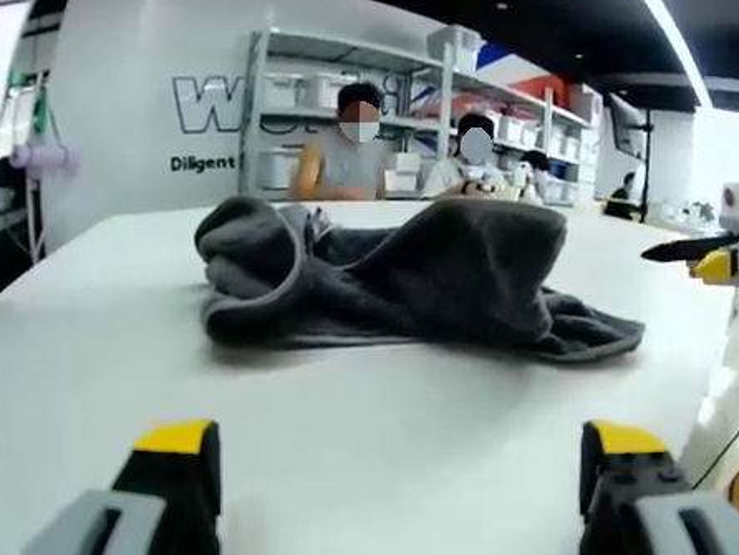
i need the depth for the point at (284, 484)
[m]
Estimated at 0.134 m.
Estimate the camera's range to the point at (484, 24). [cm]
The point at (484, 24) sits about 306.7 cm away.
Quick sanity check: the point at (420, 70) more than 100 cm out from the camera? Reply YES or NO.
YES
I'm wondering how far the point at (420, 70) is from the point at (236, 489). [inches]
I'd say 120.9 in.
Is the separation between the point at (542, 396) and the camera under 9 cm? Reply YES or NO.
NO
